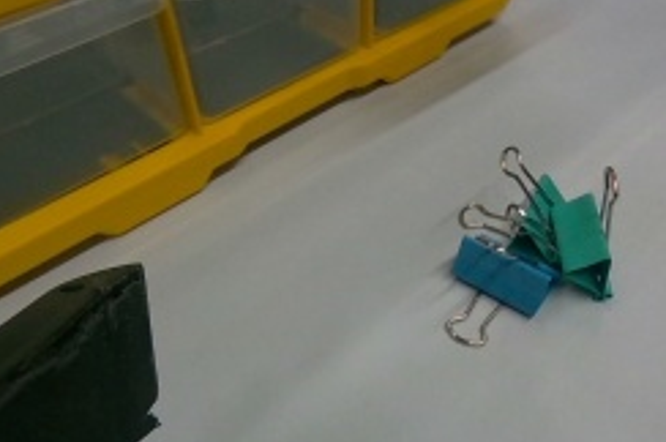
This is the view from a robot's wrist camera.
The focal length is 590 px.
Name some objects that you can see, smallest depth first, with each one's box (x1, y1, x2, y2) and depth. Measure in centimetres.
- blue binder clip: [445, 237, 560, 347]; 26.0 cm
- green binder clip: [551, 166, 620, 300]; 26.1 cm
- green binder clip: [499, 147, 565, 265]; 27.9 cm

